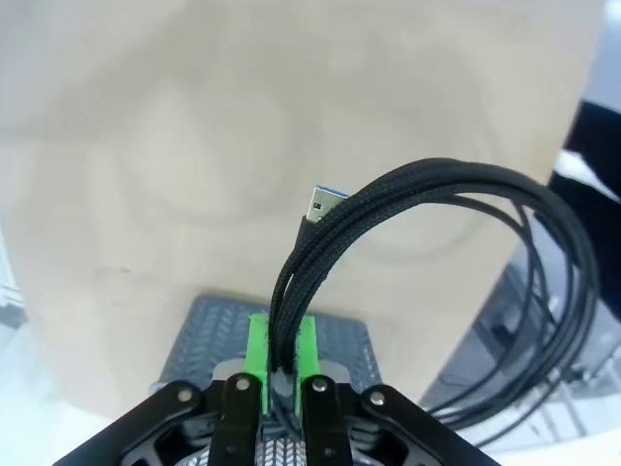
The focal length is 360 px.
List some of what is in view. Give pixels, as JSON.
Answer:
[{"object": "coiled black braided cable", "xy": [431, 209]}]

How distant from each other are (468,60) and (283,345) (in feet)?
0.86

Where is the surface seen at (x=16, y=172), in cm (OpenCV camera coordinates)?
(-31.8, -6.8, 29.2)

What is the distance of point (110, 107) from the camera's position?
270mm

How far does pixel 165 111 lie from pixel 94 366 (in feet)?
1.29

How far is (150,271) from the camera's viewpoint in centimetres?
35.5

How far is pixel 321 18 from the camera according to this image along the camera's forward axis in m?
0.24

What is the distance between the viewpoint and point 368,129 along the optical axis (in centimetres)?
28.6

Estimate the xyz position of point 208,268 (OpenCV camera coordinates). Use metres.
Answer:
(-0.104, 0.036, 0.353)

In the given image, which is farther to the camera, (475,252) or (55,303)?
(55,303)

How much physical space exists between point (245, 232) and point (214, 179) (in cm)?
5.9

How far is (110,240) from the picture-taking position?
33.5 cm

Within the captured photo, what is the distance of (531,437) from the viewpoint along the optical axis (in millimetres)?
1478

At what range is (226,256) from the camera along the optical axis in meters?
0.35

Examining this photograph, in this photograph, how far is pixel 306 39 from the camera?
0.819 ft

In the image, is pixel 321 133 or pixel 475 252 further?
pixel 475 252

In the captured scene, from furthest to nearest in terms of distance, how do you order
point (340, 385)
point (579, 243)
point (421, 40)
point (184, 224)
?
point (184, 224) > point (421, 40) > point (579, 243) > point (340, 385)

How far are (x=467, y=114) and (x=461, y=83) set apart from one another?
28 mm
